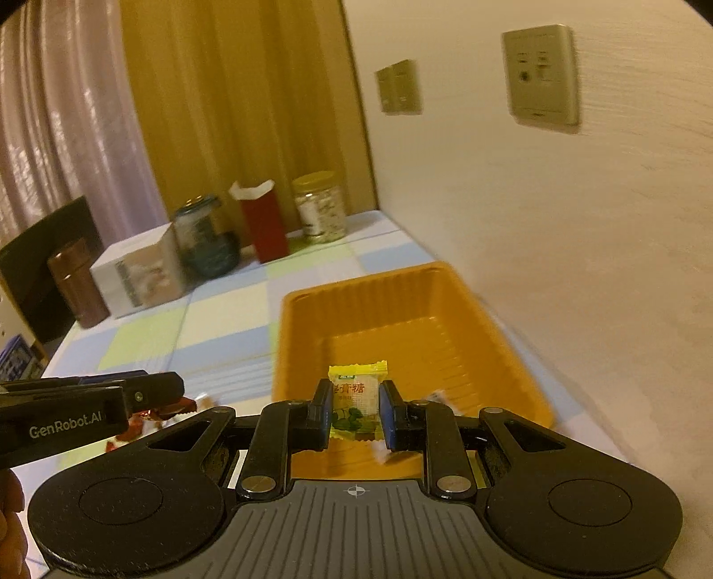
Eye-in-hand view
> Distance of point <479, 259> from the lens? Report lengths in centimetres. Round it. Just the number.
41
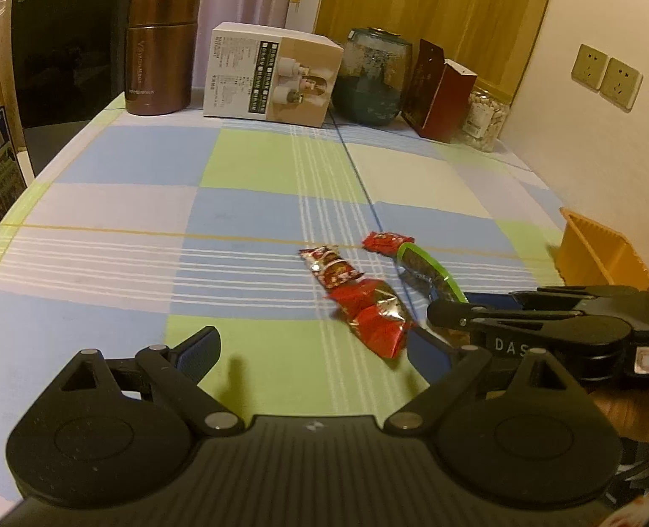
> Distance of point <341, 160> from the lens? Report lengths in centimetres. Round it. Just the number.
38
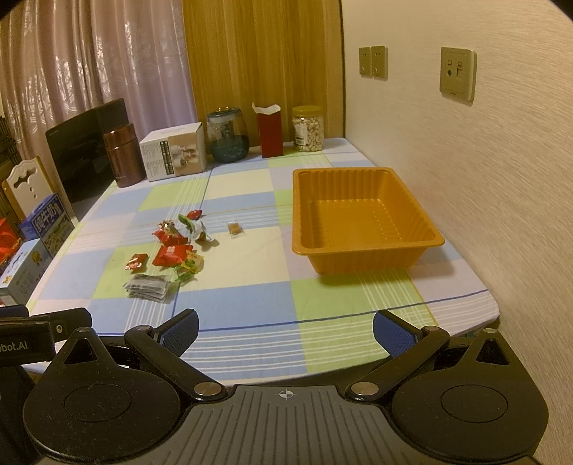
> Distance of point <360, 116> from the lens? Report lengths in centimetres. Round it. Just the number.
72
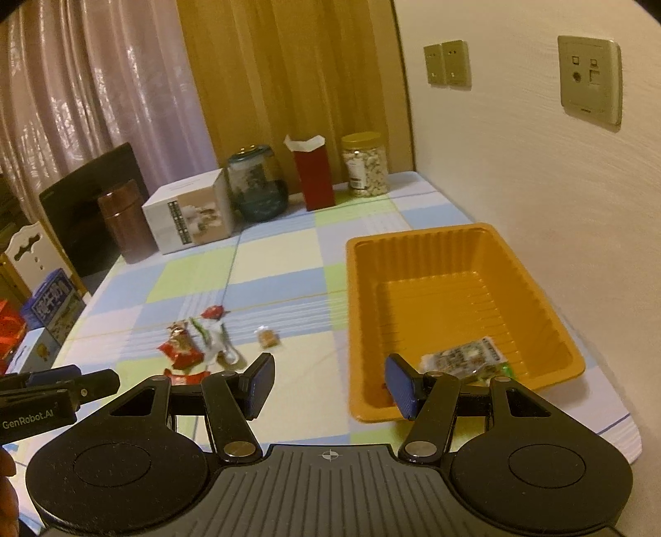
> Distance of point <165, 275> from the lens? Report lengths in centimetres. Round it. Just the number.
59
